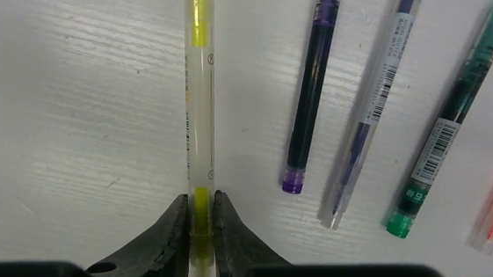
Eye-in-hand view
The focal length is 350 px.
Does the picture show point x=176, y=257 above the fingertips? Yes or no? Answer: no
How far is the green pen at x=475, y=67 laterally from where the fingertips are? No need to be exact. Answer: right by 0.12 m
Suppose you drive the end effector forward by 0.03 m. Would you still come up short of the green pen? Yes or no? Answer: yes
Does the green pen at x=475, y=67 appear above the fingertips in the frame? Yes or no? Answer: yes
